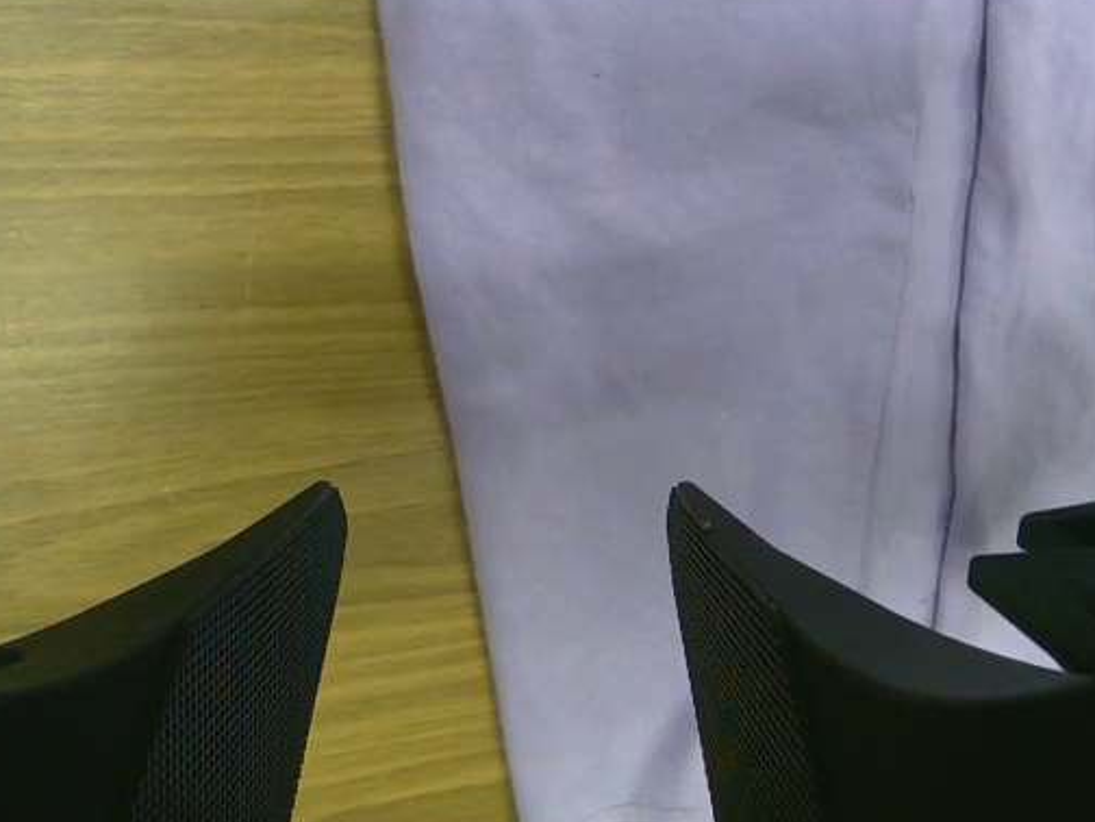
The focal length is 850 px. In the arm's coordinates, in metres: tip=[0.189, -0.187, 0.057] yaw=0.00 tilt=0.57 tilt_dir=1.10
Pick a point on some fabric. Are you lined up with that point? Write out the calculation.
Fabric: pixel (687, 83)
Going straight down, the gripper lands at: (451, 396)
Error right in the image ≈ 0.052 m
Error up in the image ≈ 0.065 m
Image right, in the arm's axes = (cos(yaw), sin(yaw)) = (cos(0.00), sin(0.00)) = (1.000, 0.000)
Image up, in the arm's axes = (-sin(yaw), cos(yaw)) = (0.000, 1.000)
Move = error right × image right + error up × image up = 0.052 × (1.000, 0.000) + 0.065 × (0.000, 1.000) = (0.052, 0.065) m
Target = tip + move = (0.189, -0.187) + (0.052, 0.065) = (0.241, -0.122) m
Length of the move = √(0.052² + 0.065²) = 0.083 m
Lined up (within 0.02 m)? 0.083 ≥ 0.02, so no
